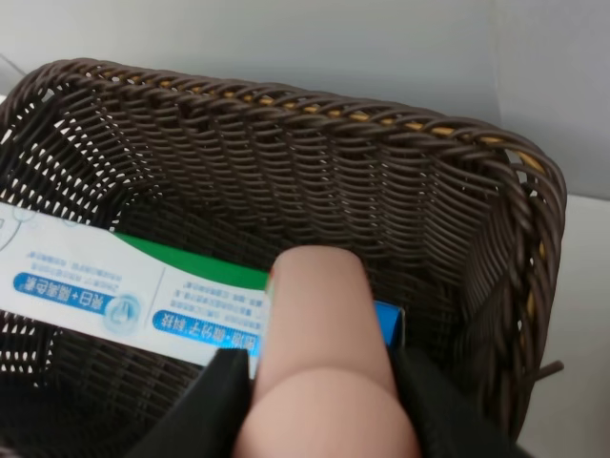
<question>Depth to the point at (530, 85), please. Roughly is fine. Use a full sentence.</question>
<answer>The point at (530, 85) is at a depth of 0.23 meters.</answer>
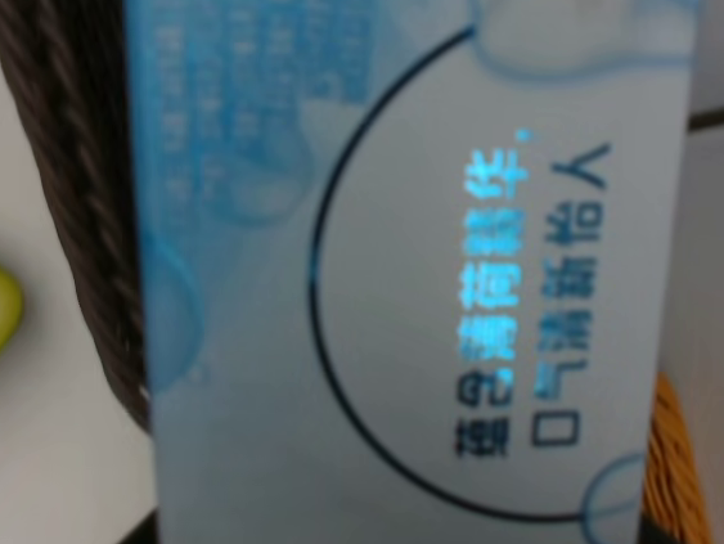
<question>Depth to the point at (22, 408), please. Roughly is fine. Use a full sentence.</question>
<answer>The point at (22, 408) is at a depth of 0.29 meters.</answer>
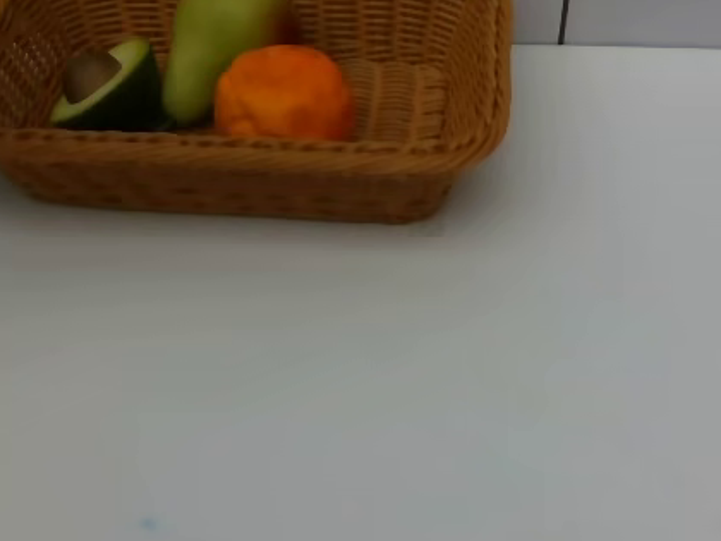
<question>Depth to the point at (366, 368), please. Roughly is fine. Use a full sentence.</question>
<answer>The point at (366, 368) is at a depth of 0.49 meters.</answer>
